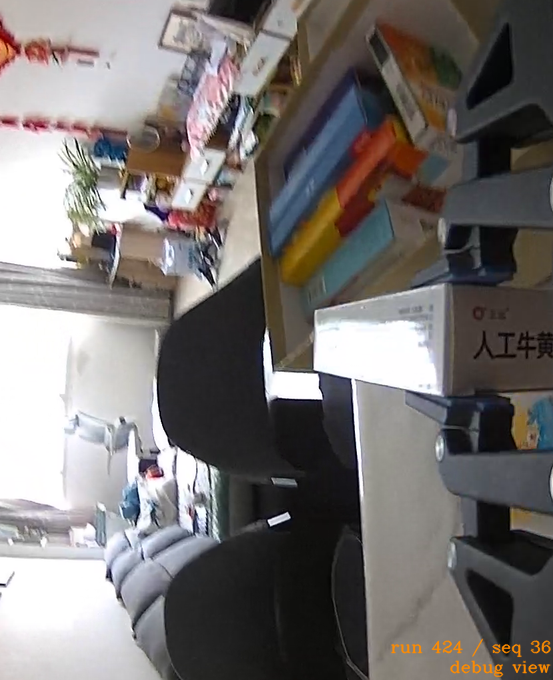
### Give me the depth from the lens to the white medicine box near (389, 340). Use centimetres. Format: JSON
{"value_cm": 15}

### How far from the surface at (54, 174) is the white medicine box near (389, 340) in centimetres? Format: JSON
{"value_cm": 399}

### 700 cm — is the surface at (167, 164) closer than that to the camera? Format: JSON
{"value": true}

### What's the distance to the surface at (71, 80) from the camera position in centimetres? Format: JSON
{"value_cm": 262}

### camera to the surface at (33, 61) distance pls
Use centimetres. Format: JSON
{"value_cm": 240}

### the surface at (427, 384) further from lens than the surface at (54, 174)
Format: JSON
{"value": false}

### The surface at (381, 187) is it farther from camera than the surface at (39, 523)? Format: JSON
{"value": false}

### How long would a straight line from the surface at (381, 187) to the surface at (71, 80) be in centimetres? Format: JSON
{"value_cm": 305}

